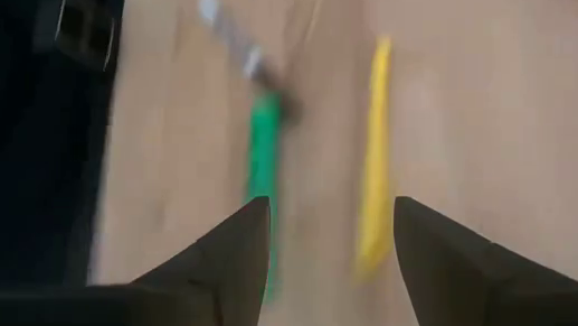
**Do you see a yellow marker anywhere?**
yes

